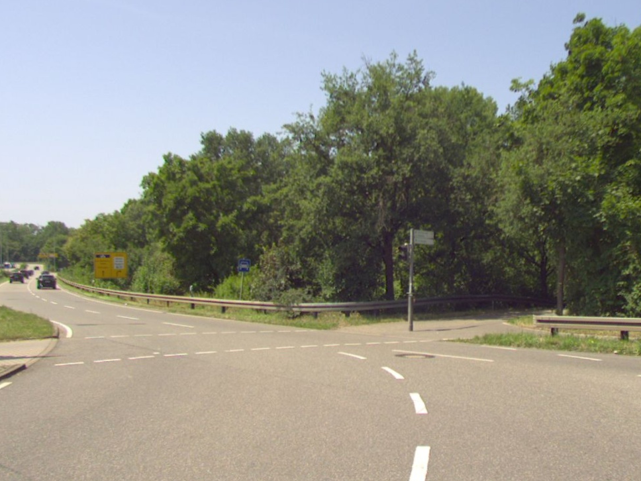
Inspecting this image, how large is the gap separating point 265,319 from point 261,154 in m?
43.7

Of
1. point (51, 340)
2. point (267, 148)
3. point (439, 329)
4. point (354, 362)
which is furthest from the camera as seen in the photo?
point (267, 148)

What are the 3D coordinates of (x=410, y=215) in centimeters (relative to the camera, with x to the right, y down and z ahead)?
(384, -101, 2778)

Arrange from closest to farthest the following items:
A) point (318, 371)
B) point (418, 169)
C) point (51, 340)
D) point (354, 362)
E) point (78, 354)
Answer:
point (318, 371), point (354, 362), point (78, 354), point (51, 340), point (418, 169)

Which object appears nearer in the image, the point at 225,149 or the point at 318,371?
the point at 318,371

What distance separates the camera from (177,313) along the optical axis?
3654 centimetres

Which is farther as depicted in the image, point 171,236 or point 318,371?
point 171,236

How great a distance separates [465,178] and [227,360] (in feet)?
54.0

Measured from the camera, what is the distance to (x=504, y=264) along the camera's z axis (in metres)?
41.8

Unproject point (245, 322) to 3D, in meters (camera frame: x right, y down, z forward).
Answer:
(-3.22, 3.50, 29.00)

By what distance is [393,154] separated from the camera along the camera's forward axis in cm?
2800

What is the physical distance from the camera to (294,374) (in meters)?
11.3

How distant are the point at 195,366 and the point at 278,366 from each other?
5.32 feet

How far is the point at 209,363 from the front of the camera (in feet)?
43.1

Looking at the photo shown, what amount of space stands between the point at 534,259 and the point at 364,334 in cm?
1844

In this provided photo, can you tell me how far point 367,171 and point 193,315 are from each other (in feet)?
43.2

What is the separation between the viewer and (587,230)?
1960cm

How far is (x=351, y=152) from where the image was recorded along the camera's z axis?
2840cm

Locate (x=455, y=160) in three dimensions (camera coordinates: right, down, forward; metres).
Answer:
(5.37, -3.09, 26.03)

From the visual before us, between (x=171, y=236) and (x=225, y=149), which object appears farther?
(x=225, y=149)

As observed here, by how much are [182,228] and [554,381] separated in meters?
32.0

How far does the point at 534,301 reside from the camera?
37.4 meters

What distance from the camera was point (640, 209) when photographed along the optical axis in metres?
18.5
